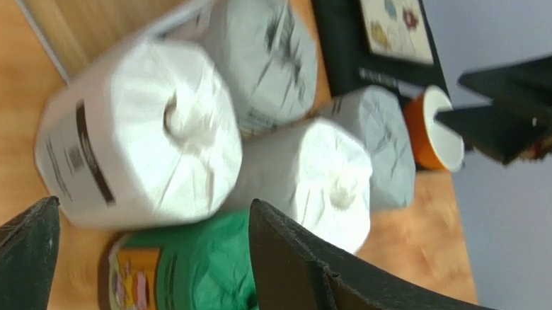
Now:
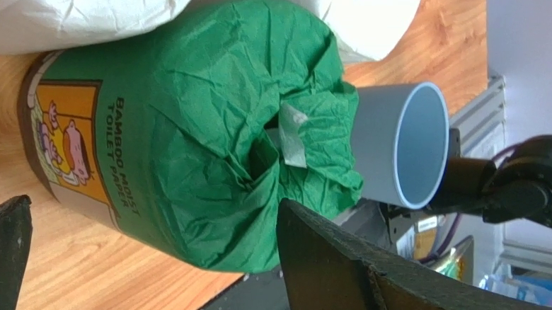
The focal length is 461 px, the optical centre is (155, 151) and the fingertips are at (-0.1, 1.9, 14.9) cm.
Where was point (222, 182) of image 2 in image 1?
[230, 309]
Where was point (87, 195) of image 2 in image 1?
out of view
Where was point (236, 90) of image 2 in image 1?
[241, 257]
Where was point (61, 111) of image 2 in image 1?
[134, 265]
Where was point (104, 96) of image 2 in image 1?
[165, 255]
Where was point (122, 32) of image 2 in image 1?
[183, 219]
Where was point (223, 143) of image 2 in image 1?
[233, 284]
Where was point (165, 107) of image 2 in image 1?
[201, 260]
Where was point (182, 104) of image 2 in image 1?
[211, 259]
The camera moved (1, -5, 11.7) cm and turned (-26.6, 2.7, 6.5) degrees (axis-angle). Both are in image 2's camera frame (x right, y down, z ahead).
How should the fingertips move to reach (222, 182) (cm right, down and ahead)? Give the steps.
Same point in image 1: (230, 309)
Lens distortion: small
Without the rotation = (230, 309) rotated by (26.6, -2.7, -6.5) degrees = (209, 81)
Disparity in y = 81 - 182 = -101 px
Pixels from centre = 81 - 151 = -70 px
Depth = (focal length * move down - pixels from centre * move ahead) / disparity = (461 * (-5) - (-70) * 11.7) / (-101) = (-2305 - (-819)) / (-101) = -1486 / (-101) = 14.7 cm
Right of the camera = (x - centre x) * depth / focal length = (222 - 155) * 14.7 / 461 = 2.1 cm
Down from the camera = (y - centre y) * depth / focal length = (182 - 151) * 14.7 / 461 = 1.0 cm
Offset = (right, down, depth) - fingertips = (2.1, 1.0, 14.7) - (-0.1, 1.9, 14.9) = (2.2, -0.9, -0.2) cm
Between the fingers? maybe
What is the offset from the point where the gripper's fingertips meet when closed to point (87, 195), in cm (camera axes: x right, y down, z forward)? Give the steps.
Same point in image 1: out of view, so can't triangulate
Depth ≈ 19.1 cm
Right of the camera = (x - centre x) * depth / focal length = (87 - 155) * 19.1 / 461 = -2.8 cm
Down from the camera = (y - centre y) * depth / focal length = (195 - 151) * 19.1 / 461 = 1.8 cm
Offset = (right, down, depth) - fingertips = (-2.8, 1.8, 19.1) - (-0.1, 1.9, 14.9) = (-2.7, -0.1, 4.2) cm
Between the fingers? no
